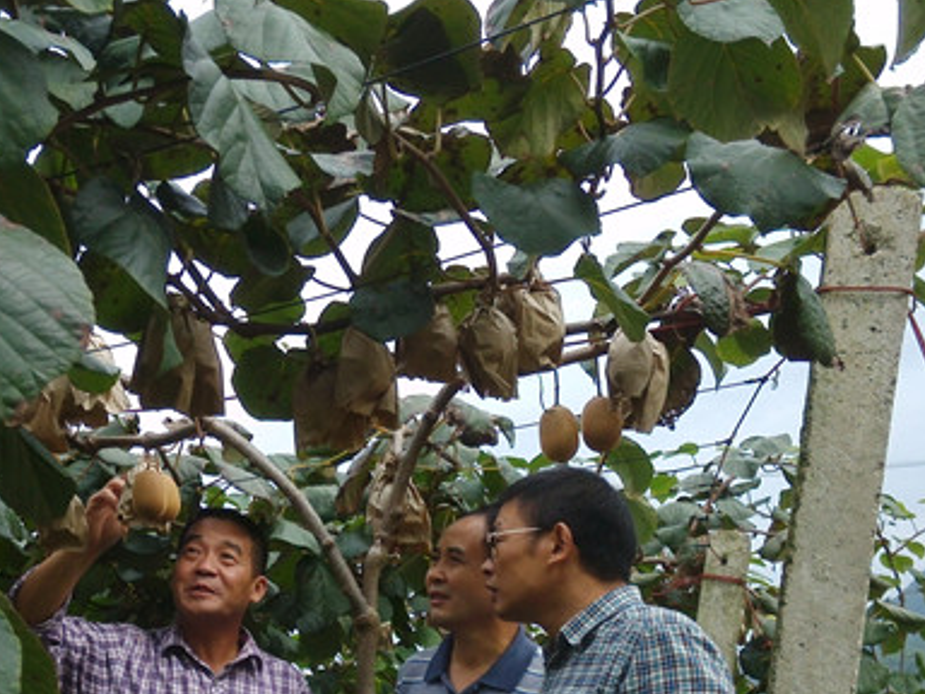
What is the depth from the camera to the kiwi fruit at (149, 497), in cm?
220.7
